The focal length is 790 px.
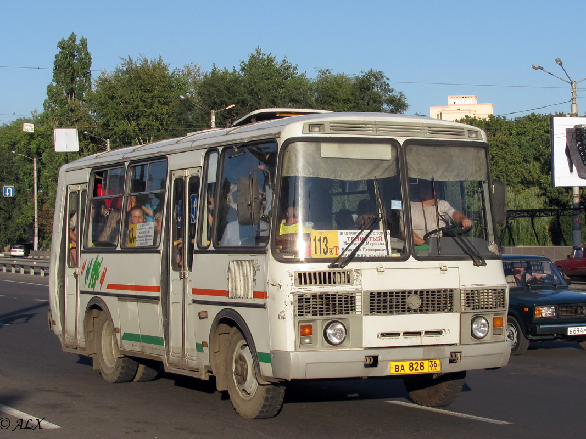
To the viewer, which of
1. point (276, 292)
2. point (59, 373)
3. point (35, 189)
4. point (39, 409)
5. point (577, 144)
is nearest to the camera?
point (276, 292)

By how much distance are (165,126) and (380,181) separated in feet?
228

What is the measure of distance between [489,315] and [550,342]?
7712mm

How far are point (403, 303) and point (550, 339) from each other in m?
6.09

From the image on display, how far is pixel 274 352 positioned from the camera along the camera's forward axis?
674cm

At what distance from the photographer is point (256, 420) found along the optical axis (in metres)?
7.50

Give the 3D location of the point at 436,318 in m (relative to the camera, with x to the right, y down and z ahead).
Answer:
(1.29, 0.89, 7.12)

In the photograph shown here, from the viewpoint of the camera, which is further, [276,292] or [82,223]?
[82,223]

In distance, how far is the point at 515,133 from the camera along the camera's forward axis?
261 ft

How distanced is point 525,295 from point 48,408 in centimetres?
765

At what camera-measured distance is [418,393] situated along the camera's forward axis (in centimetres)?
829

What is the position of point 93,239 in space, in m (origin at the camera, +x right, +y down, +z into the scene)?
(-2.72, 0.27, 10.77)

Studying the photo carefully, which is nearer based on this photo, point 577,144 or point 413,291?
point 413,291

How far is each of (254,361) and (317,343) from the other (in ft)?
2.27

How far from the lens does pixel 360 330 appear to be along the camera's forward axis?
22.4 feet

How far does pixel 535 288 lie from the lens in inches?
517

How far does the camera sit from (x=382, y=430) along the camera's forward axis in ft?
23.1

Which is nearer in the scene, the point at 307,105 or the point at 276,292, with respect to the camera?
the point at 276,292

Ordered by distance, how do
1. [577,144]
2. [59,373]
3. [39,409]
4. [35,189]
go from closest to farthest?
[39,409]
[59,373]
[577,144]
[35,189]

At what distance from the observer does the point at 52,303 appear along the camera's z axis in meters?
11.7

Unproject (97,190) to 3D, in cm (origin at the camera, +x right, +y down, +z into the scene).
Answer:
(-269, -40, 1089)

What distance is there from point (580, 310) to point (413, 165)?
6277 mm

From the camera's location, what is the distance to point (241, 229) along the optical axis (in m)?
7.53
